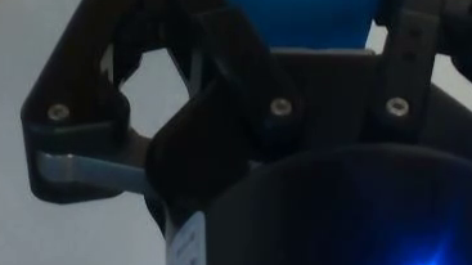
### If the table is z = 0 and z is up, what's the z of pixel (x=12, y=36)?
0.0 cm

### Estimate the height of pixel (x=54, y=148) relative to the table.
28.1 cm

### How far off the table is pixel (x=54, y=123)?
27.8 cm

